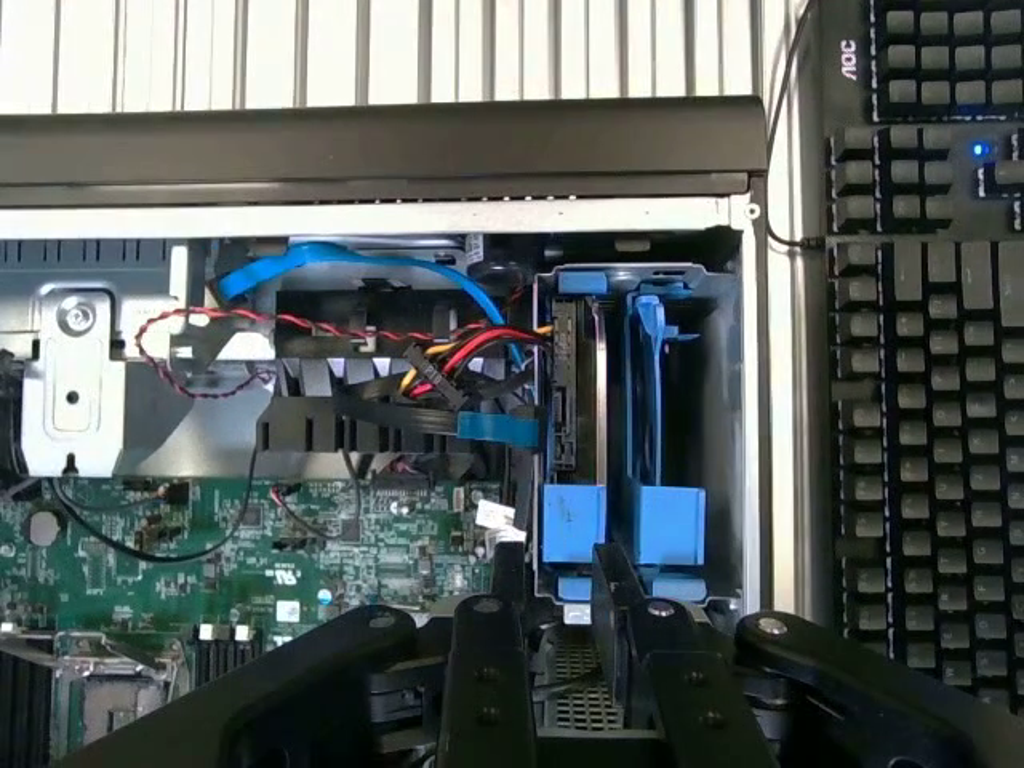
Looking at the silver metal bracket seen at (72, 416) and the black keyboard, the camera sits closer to the silver metal bracket.
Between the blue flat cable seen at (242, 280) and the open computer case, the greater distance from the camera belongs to the open computer case.
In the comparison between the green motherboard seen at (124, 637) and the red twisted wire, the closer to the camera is the red twisted wire.
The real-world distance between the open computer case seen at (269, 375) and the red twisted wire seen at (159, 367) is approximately four inches.
